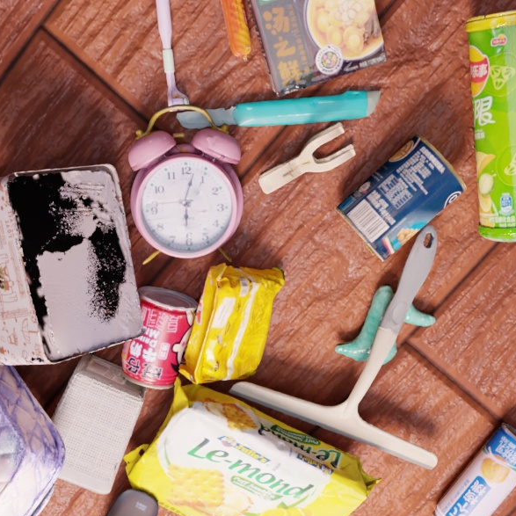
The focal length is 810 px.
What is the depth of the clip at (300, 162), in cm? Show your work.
Opposite edges: (264, 193), (353, 144)
True span ≈ 10.1 cm
Span in the image = √((353 - 264)² + (193 - 144)²) = 102 px
Depth = focal length · true span / span in the image = 810 · 10.1 / 102 = 80.2 cm
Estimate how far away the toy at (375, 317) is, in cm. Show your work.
Opposite edges: (390, 286), (340, 354)
True span ≈ 9.1 cm
Span in the image = √((390 - 340)² + (354 - 286)²) = 84 px
Depth = focal length · true span / span in the image = 810 · 9.1 / 84 = 87.8 cm
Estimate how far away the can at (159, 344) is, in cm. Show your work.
Opposite edges: (169, 289), (143, 386)
True span ≈ 10.6 cm
Span in the image = √((169 - 143)² + (386 - 289)²) = 100 px
Depth = focal length · true span / span in the image = 810 · 10.6 / 100 = 85.9 cm
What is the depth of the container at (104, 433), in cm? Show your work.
Opposite edges: (115, 364), (70, 483)
True span ≈ 13.6 cm
Span in the image = √((115 - 70)² + (483 - 364)²) = 127 px
Depth = focal length · true span / span in the image = 810 · 13.6 / 127 = 86.7 cm
